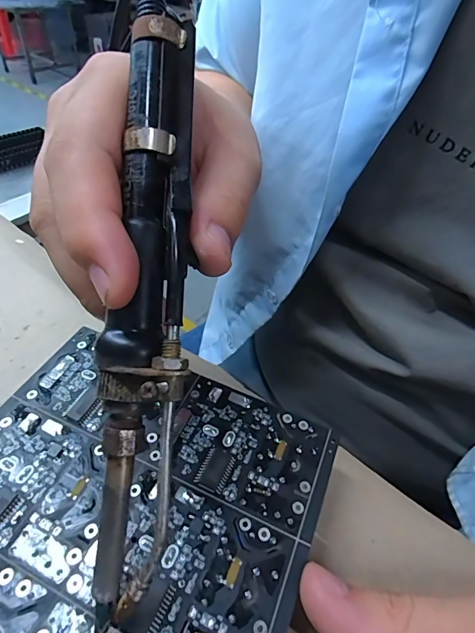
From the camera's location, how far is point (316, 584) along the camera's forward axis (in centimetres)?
13.2

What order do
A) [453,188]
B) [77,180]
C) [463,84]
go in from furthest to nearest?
[453,188] → [463,84] → [77,180]

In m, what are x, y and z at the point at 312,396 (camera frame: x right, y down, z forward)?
(0.060, 0.063, 0.324)

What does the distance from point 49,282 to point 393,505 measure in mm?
242

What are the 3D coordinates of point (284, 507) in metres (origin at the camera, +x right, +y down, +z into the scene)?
(0.018, 0.071, 0.154)

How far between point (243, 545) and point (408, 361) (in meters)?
0.155

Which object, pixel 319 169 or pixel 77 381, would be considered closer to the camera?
pixel 77 381

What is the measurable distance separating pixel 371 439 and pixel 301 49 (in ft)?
0.870

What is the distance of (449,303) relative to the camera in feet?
0.802

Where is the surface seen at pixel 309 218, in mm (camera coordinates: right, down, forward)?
(47, -64, 257)

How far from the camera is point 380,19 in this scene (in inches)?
7.11

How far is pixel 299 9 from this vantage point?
0.682ft

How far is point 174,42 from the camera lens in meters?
0.127

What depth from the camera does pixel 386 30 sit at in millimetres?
182

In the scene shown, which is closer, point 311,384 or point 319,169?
point 319,169

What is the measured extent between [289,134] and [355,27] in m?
0.063

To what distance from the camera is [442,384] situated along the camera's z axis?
244 mm

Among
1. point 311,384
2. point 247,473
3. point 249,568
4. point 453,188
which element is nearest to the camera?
point 249,568

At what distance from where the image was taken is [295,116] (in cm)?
23.1

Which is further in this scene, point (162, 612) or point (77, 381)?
point (77, 381)

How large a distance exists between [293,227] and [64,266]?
0.556 ft

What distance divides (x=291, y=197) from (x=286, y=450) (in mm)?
160

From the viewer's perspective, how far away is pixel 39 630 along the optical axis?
125mm
